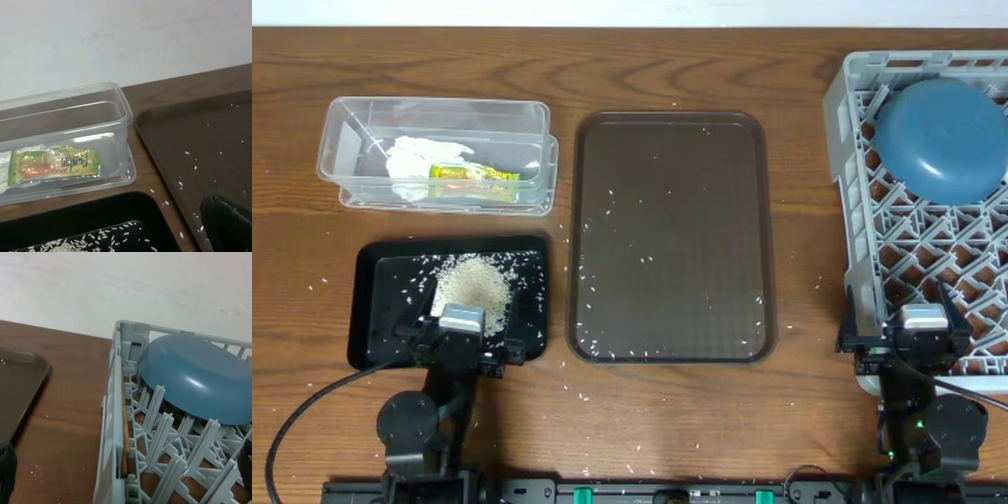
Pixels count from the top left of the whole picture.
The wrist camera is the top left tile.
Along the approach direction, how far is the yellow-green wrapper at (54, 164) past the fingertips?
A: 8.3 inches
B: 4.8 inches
A
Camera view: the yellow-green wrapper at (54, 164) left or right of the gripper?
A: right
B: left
B
